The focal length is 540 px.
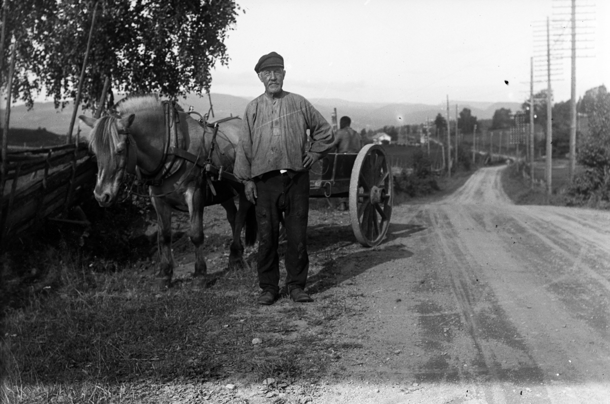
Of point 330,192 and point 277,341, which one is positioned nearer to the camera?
point 277,341

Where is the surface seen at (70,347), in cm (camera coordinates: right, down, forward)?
(-171, 106, 396)

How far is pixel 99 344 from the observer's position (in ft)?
13.1

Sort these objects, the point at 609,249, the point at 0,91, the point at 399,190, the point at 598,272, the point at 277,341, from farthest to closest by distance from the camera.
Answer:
the point at 399,190 > the point at 609,249 > the point at 598,272 > the point at 277,341 > the point at 0,91

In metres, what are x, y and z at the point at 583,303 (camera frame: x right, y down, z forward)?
(2.50, 0.91, 4.89)

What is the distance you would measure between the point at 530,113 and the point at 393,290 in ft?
106

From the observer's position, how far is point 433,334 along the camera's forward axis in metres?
4.21

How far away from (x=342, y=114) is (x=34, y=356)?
13.4ft

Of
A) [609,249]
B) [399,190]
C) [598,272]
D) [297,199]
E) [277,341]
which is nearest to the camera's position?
[277,341]

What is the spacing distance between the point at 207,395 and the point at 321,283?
263cm

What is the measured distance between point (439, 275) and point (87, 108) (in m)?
6.81

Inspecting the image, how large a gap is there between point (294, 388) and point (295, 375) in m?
0.15

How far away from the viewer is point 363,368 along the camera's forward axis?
357 cm

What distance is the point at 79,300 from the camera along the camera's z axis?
5.22m

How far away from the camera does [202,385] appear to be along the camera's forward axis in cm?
337

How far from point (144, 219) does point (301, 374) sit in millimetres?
5516

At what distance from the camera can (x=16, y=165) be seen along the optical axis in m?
5.50

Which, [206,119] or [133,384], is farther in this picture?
[206,119]

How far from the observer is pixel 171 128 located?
5.61m

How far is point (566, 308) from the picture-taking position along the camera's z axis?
4.74 metres

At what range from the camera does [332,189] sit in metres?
7.04

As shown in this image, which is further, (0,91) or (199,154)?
(199,154)

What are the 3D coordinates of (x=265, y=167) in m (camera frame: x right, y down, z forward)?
(-0.36, -0.31, 4.91)
